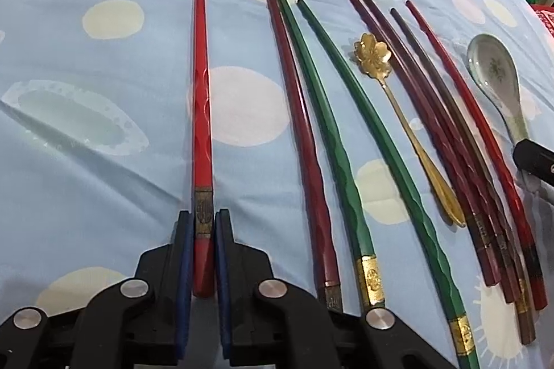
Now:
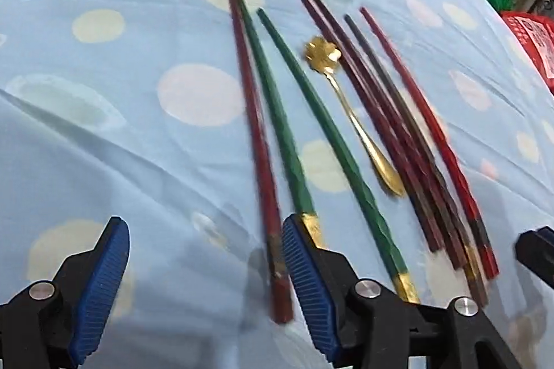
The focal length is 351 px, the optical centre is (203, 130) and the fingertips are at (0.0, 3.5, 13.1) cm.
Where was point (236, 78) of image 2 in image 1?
[278, 84]
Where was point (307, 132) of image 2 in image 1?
[361, 151]
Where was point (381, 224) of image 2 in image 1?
[441, 260]
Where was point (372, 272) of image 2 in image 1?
[429, 316]
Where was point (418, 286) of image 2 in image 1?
[474, 327]
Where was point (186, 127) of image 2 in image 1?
[222, 147]
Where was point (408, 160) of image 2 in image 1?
[466, 180]
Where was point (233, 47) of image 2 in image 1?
[273, 45]
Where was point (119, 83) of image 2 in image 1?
[138, 91]
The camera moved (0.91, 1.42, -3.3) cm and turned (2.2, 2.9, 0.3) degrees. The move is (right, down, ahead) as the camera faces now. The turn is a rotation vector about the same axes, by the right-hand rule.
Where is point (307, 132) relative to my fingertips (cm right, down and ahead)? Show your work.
In image 1: (361, 151)
Lens distortion: too large to triangulate
Depth ≈ 18.8 cm
Right of the camera = (x − centre x) × depth ÷ focal length = (307 − 203) × 18.8 ÷ 351 = 5.6 cm
Down from the camera = (y − centre y) × depth ÷ focal length = (132 − 130) × 18.8 ÷ 351 = 0.1 cm
Offset = (right, down, depth) − fingertips = (5.6, 0.1, 18.8) − (0.0, 3.5, 13.1) = (5.6, -3.4, 5.7) cm
Would the fingertips close on that exact spot? no
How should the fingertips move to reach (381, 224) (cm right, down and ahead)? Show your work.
In image 1: (441, 260)
Lens distortion: too large to triangulate
Depth ≈ 15.6 cm
Right of the camera ≈ 9.0 cm
Down from the camera ≈ 4.8 cm
Offset = (right, down, depth) − fingertips = (9.0, 4.8, 15.6) − (0.0, 3.5, 13.1) = (9.0, 1.3, 2.5) cm
Would the fingertips close on that exact spot? no
